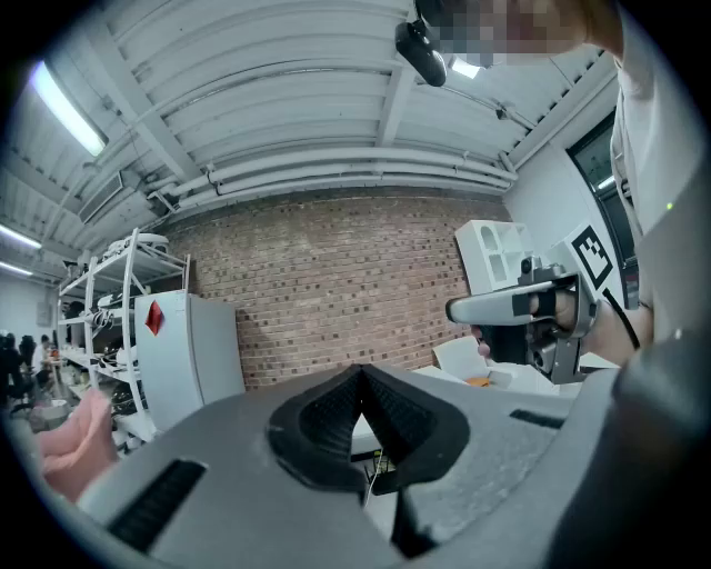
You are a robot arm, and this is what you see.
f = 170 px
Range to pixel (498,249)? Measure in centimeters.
128.6 cm
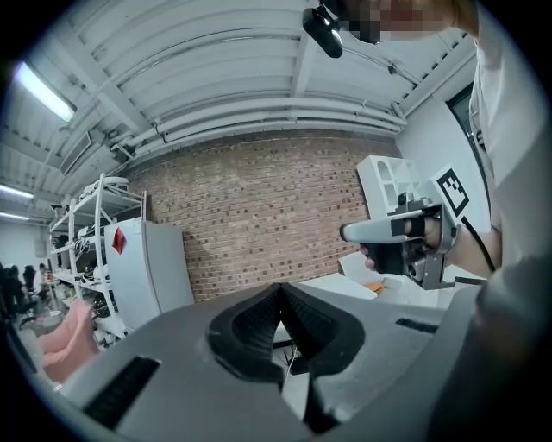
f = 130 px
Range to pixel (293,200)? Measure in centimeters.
138.3 cm
